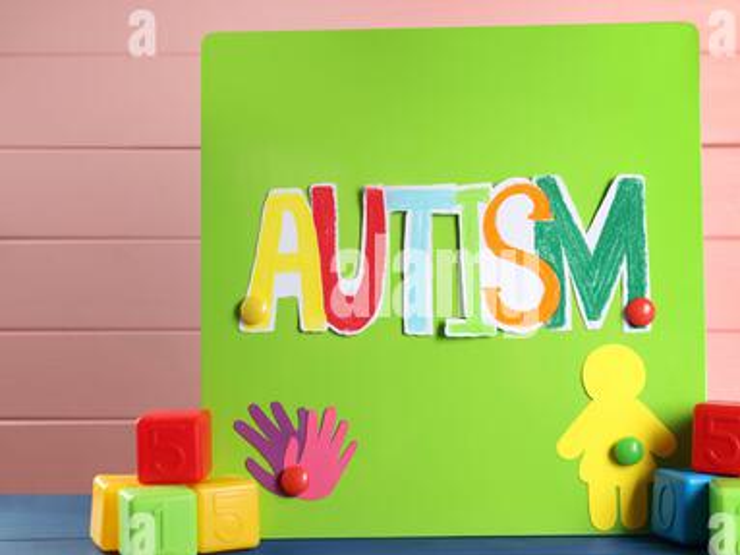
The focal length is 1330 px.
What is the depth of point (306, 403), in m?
0.778
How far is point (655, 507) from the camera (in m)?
0.769
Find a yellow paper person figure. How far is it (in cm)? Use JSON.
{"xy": [617, 438], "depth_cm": 77.6}
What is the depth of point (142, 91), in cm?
101.2
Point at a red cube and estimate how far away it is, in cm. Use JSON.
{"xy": [735, 438], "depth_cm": 74.0}
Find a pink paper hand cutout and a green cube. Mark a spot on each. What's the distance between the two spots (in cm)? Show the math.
Pink paper hand cutout: pixel (319, 453), depth ≈ 77.6 cm
Green cube: pixel (157, 525), depth ≈ 71.7 cm
Offset across the image ≈ 8.8 cm
Depth offset = 77.6 - 71.7 = 5.9 cm
Total distance = √(offset across the image² + depth offset²) = √(8.8² + 5.9²) = 10.6 cm
